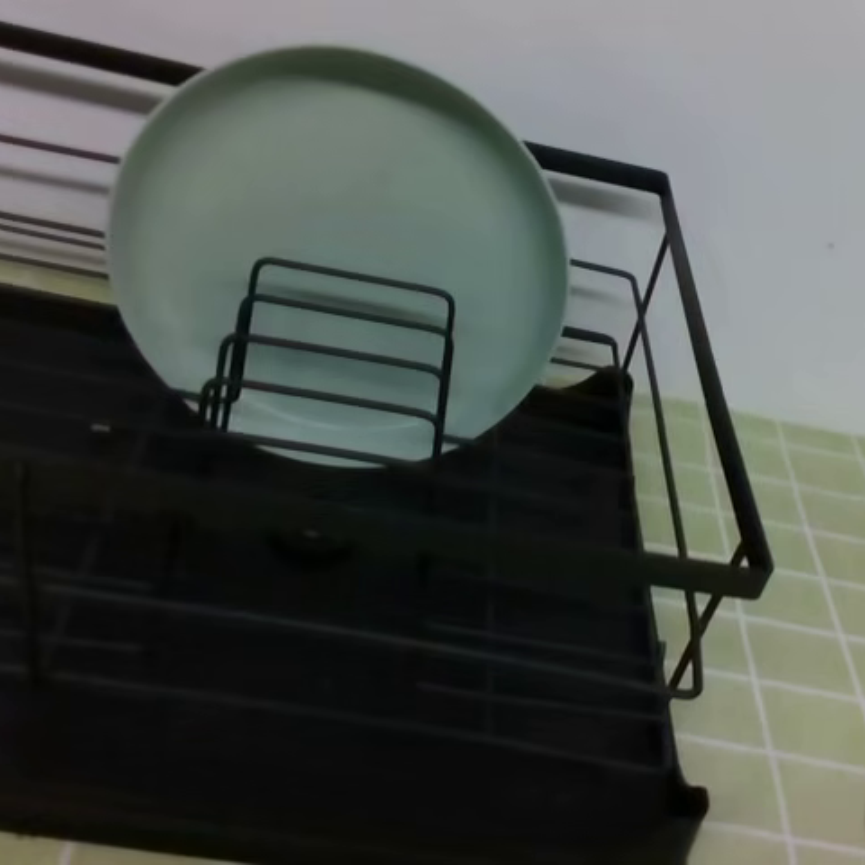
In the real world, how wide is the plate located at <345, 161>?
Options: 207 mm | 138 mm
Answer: 207 mm
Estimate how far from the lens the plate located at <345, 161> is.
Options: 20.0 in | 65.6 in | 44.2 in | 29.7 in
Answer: 20.0 in
